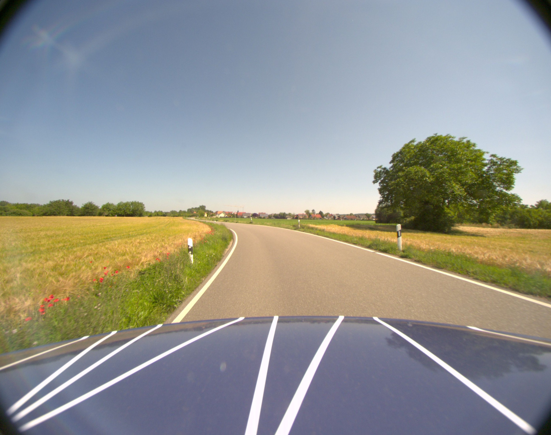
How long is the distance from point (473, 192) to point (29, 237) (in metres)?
45.4

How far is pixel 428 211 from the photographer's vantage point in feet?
95.0

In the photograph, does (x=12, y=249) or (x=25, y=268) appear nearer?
(x=25, y=268)

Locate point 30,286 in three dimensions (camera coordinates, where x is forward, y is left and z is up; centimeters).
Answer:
(492, 626, -170)

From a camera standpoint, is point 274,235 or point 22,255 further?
point 274,235

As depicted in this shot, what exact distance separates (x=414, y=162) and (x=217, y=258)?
31.9 m

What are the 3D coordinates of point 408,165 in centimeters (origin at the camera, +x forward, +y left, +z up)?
(3129, -2125, 882)

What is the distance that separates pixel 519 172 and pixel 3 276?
4391 centimetres

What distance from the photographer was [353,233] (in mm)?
19971

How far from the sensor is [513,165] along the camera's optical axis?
79.8 feet

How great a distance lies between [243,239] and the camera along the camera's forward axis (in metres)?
14.1

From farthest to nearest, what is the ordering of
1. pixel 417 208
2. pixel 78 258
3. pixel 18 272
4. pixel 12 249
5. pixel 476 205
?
1. pixel 417 208
2. pixel 476 205
3. pixel 12 249
4. pixel 78 258
5. pixel 18 272

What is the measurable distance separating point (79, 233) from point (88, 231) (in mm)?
3526

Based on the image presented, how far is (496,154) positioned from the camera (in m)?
25.1

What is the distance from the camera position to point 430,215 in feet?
96.3

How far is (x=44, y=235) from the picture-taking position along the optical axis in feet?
52.6

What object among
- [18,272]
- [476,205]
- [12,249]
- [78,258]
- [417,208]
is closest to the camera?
[18,272]

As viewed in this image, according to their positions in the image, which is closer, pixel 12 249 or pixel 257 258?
pixel 257 258

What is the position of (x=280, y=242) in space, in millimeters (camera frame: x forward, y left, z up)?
(12180, -235, -1411)

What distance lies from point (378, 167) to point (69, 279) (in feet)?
131

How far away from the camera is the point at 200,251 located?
8.82 metres

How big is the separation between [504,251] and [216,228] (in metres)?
27.3

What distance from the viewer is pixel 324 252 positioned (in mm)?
8319
